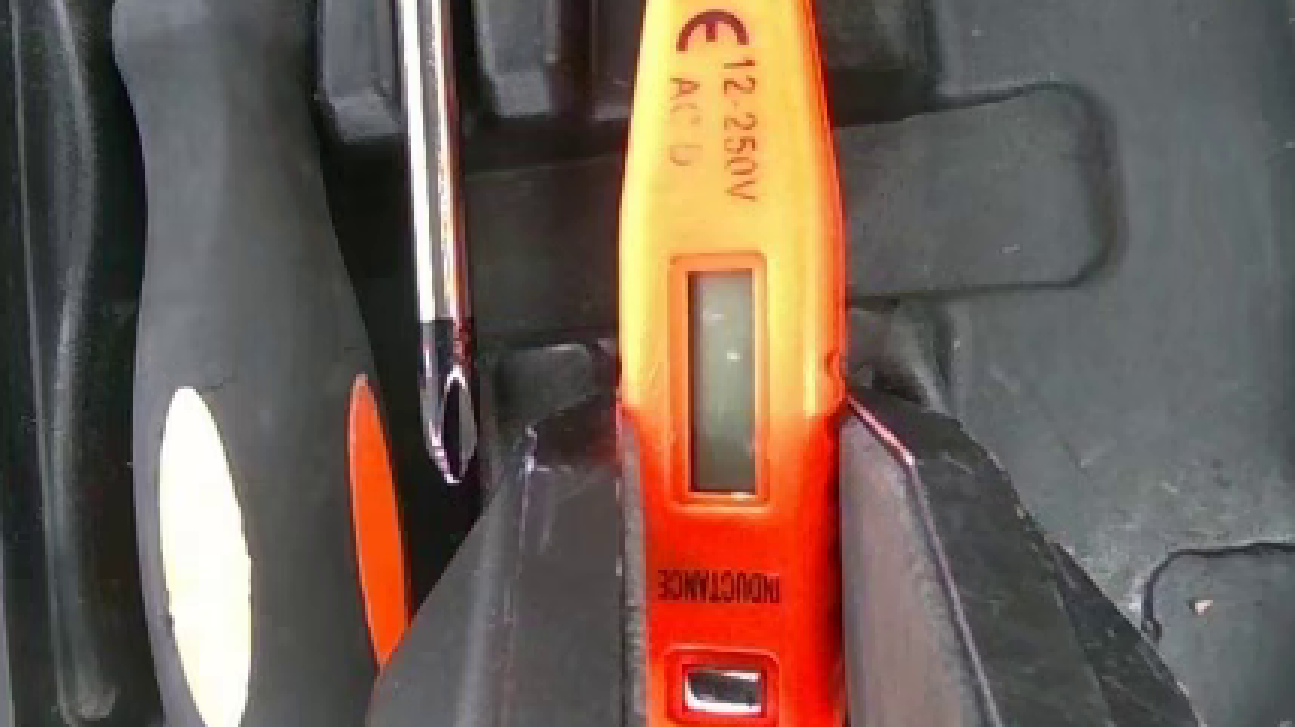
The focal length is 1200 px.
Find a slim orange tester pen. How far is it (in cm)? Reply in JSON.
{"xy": [707, 212], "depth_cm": 9.3}
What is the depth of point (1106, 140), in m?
0.110
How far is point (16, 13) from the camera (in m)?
0.116
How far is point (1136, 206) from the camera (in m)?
0.109
